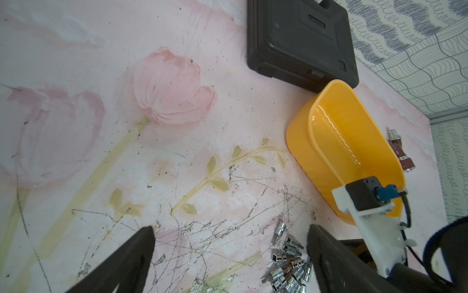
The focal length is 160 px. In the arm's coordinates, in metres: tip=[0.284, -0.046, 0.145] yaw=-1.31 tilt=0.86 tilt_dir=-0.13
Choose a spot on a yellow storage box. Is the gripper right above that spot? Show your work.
Yellow storage box: at (338, 145)
Spot straight below the gripper: (189, 215)
Offset right in the picture ≈ 0.311 m
Offset up in the picture ≈ 0.121 m
Picture right, in the arm's axes = (cos(yaw), sin(yaw)) = (cos(-1.31), sin(-1.31)) = (0.258, -0.966)
Picture up, in the arm's axes = (-sin(yaw), cos(yaw)) = (0.966, 0.258)
Move = offset right × picture right + offset up × picture up = 0.311 × (0.258, -0.966) + 0.121 × (0.966, 0.258) = (0.197, -0.269) m
Goal = tip + move = (0.284, -0.046) + (0.197, -0.269) = (0.481, -0.315) m
Length of the move = √(0.197² + (-0.269)²) = 0.333 m
Lined up (within 0.02 m)? 0.333 ≥ 0.02, so no
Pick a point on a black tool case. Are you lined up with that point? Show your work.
Black tool case: at (299, 42)
Spot straight below the gripper: (189, 215)
Offset right in the picture ≈ 0.145 m
Offset up in the picture ≈ 0.247 m
Picture right, in the arm's axes = (cos(yaw), sin(yaw)) = (cos(-1.31), sin(-1.31)) = (0.258, -0.966)
Picture up, in the arm's axes = (-sin(yaw), cos(yaw)) = (0.966, 0.258)
Move = offset right × picture right + offset up × picture up = 0.145 × (0.258, -0.966) + 0.247 × (0.966, 0.258) = (0.276, -0.076) m
Goal = tip + move = (0.284, -0.046) + (0.276, -0.076) = (0.560, -0.122) m
Length of the move = √(0.276² + (-0.076)²) = 0.286 m
Lined up (within 0.02 m)? 0.286 ≥ 0.02, so no
